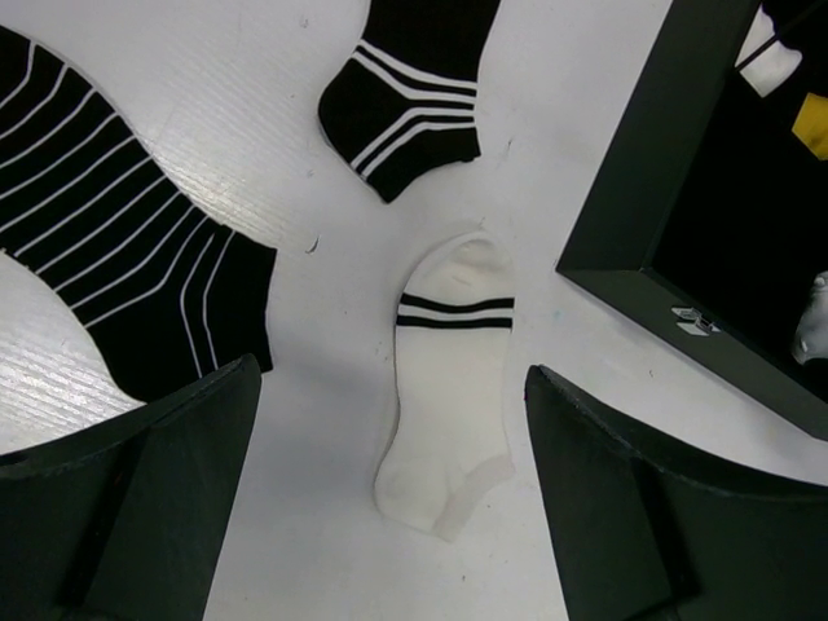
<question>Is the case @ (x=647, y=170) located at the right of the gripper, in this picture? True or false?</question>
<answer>true</answer>
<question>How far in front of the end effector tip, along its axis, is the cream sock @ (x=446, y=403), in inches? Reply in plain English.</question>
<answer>Projected onto the approach axis, the distance from the fingertips to the cream sock @ (x=446, y=403) comes to 3.2 inches.</answer>
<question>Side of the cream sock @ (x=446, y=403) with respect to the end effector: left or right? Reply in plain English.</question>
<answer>To bring the tool in line with the cream sock @ (x=446, y=403), nudge it right.</answer>
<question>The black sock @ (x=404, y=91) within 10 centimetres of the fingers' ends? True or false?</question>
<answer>false</answer>
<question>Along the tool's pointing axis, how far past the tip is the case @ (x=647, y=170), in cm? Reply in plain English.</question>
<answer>Measured along the approach axis, the fingertips are short of the case @ (x=647, y=170) by 18.8 centimetres.</answer>
